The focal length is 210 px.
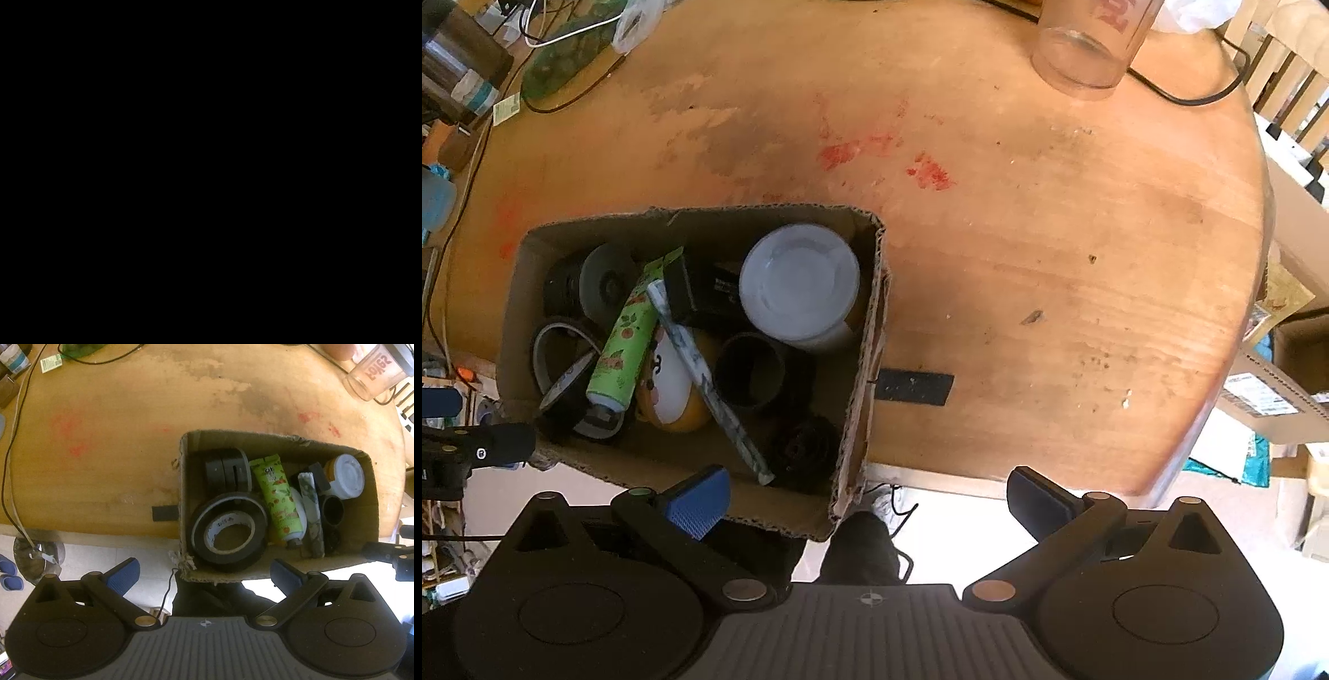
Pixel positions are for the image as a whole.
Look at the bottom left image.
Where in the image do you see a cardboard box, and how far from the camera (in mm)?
[279, 506], 206 mm

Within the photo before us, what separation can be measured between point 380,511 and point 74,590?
0.432 metres

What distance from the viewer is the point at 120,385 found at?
24.6 cm

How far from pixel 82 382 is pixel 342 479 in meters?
0.407

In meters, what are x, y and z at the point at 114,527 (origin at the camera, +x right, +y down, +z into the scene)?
(-0.116, 0.019, 0.238)

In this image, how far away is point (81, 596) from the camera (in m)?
0.075

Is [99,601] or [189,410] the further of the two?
[189,410]

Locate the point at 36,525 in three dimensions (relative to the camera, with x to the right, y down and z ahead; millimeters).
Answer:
(-258, 20, 230)

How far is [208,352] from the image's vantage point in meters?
0.266

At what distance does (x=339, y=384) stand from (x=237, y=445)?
316 millimetres

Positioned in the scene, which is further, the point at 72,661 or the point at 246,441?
the point at 246,441

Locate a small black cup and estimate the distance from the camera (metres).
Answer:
(333, 510), 0.217 metres

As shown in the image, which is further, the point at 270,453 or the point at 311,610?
the point at 270,453

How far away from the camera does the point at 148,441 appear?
0.806 ft

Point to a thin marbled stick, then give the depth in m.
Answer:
(313, 514), 0.202 m

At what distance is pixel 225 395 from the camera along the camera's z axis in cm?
26.2

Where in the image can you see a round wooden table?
[124,440]

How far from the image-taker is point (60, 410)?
236 mm

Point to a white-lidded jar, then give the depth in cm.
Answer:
(346, 476), 19.6 cm

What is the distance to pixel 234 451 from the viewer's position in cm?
20.2

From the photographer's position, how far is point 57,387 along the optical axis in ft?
0.774

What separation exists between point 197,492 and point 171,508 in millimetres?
37
